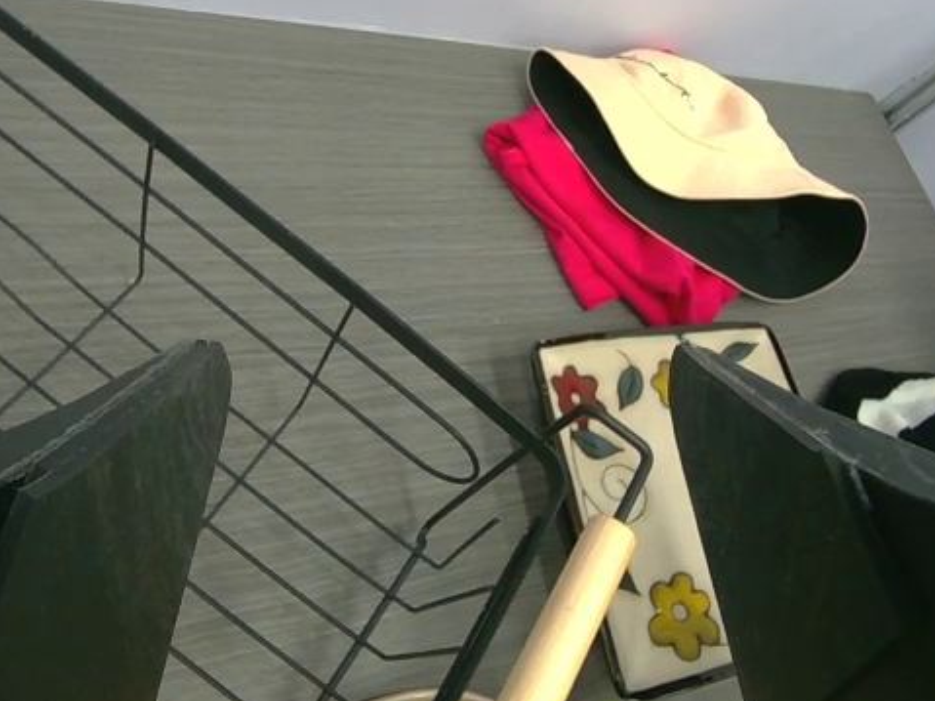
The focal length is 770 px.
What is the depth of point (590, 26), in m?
0.687
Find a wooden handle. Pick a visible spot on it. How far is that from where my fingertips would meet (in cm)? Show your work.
Where the fingertips would meet: pixel (447, 359), depth ~ 14.9 cm
Wooden handle: pixel (551, 660), depth ~ 23.6 cm
Forward = object depth - fingertip depth = 23.6 - 14.9 = 8.7 cm
Right of the fingertips ~ 3.0 cm
Down from the fingertips ~ 10.4 cm
Distance = sqrt(forward**2 + right**2 + down**2) = sqrt(8.7**2 + 3.0**2 + 10.4**2) = 13.9 cm
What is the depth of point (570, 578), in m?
0.252
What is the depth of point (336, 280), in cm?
33.6
